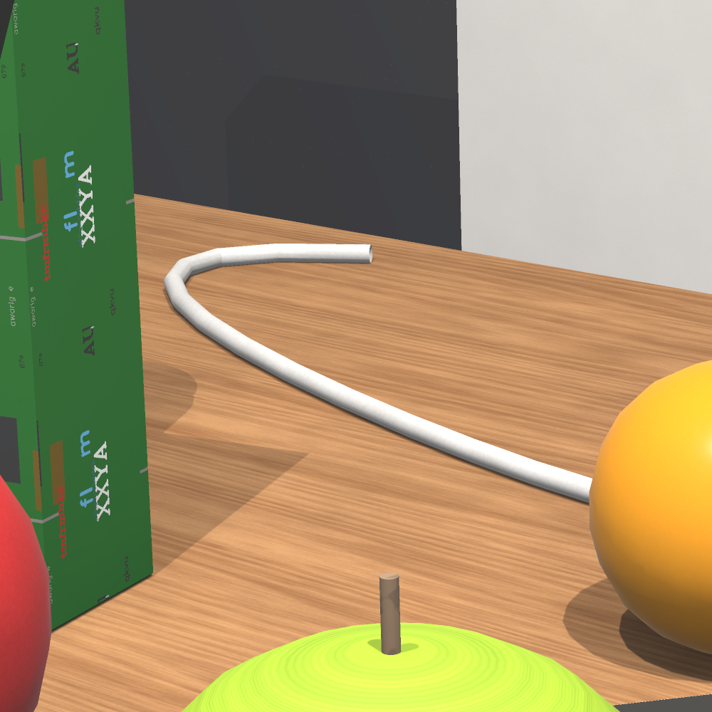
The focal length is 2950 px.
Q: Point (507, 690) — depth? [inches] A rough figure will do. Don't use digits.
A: fifteen inches
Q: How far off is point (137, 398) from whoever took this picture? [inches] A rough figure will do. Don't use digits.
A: twenty-four inches
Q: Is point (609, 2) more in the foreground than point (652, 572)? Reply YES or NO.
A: NO
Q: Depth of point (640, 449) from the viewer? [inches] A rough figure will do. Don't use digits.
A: twenty-two inches
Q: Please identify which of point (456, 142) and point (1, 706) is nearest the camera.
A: point (1, 706)
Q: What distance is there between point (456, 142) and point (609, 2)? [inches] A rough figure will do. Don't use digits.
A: thirty-four inches
